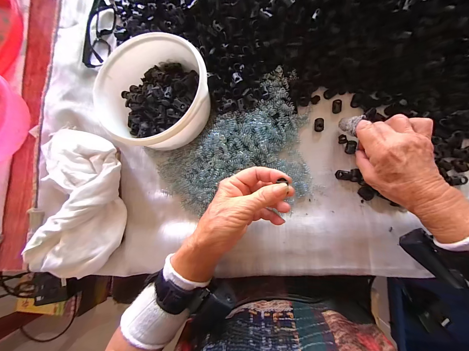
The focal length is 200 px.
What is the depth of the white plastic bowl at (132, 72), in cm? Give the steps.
Opposite edges: (92, 95), (210, 96)
Physical size ≈ 17.9 cm
Apparent size = √((210 - 92)² + (96 - 95)²) = 118 px
Depth = focal length × physical size / apparent size = 200 × 17.9 / 118 = 30.3 cm
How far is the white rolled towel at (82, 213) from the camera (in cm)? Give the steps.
Opposite edges: (92, 134), (65, 278)
Physical size ≈ 23.0 cm
Apparent size = √((92 - 65)² + (278 - 134)²) = 147 px
Depth = focal length × physical size / apparent size = 200 × 23.0 / 147 = 31.3 cm
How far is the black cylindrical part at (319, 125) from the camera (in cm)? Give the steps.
Opposite edges: (319, 117), (319, 132)
Physical size ≈ 2.3 cm
Apparent size = 132 - 117 = 15 px
Depth = focal length × physical size / apparent size = 200 × 2.3 / 15 = 30.7 cm
